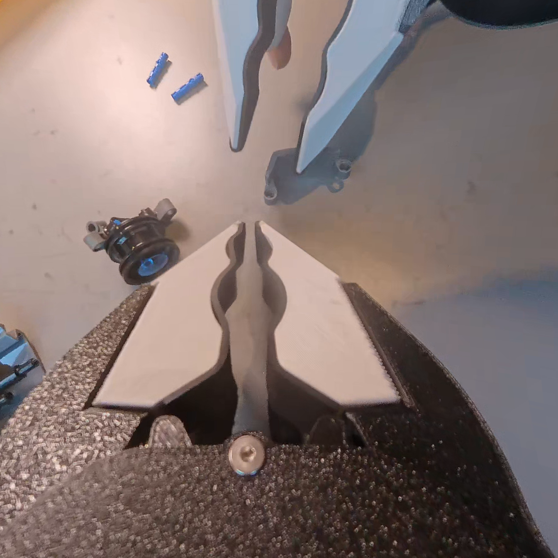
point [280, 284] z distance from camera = 0.099 metres
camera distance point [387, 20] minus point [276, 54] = -0.067 metres
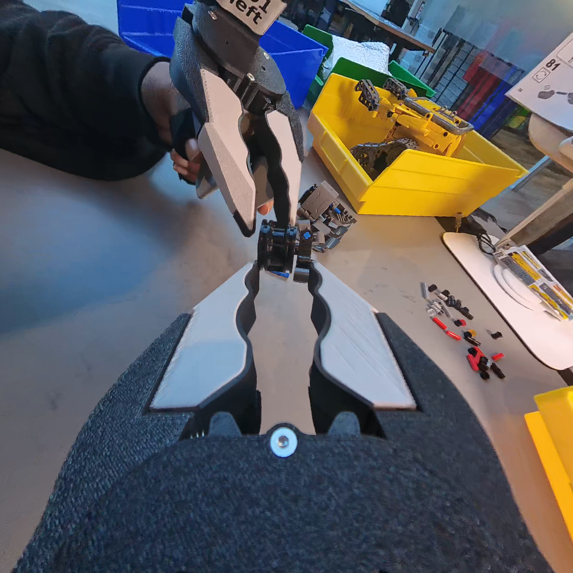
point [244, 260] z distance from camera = 0.242 metres
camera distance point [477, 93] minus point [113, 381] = 3.632 metres
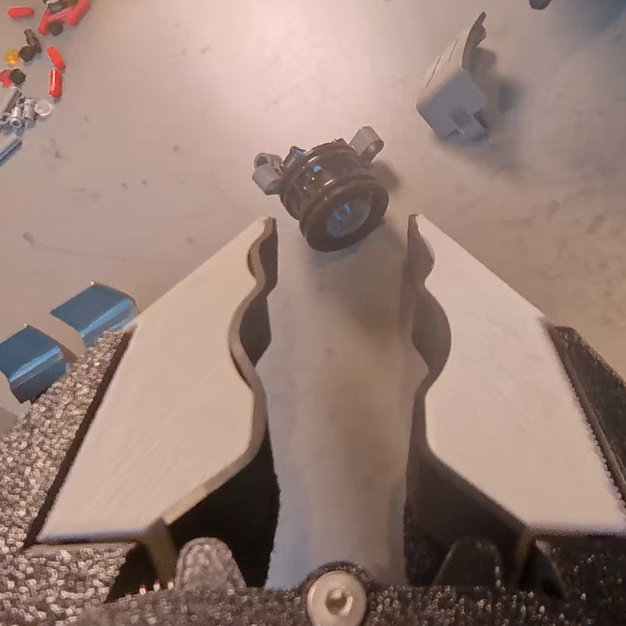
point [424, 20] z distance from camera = 0.197 metres
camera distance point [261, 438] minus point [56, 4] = -0.200 metres
